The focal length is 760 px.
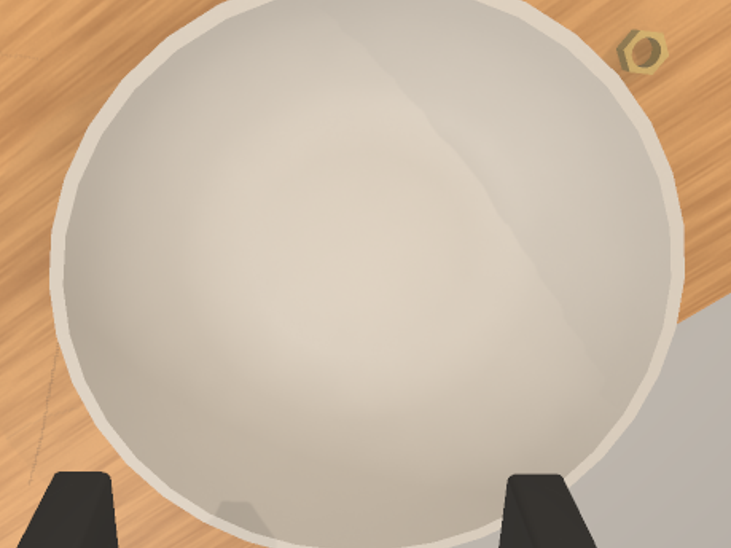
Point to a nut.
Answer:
(655, 56)

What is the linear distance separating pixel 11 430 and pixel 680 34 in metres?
0.207

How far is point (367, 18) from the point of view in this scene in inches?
6.24

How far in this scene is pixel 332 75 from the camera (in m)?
0.174

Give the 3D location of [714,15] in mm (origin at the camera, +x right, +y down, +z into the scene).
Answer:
(83, -62, 186)

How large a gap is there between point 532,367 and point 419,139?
0.066 meters

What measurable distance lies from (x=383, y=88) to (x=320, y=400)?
0.086 m

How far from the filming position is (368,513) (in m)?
0.198

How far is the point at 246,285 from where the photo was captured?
0.649 ft

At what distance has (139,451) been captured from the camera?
17.8cm

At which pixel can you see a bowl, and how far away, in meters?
(365, 262), 0.198 meters

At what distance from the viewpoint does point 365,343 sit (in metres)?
0.206

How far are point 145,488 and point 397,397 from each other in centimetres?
8.1

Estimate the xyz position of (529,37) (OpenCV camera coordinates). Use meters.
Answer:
(0.033, -0.047, 0.154)

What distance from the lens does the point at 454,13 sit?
15.5cm

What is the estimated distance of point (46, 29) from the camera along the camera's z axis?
0.578 ft
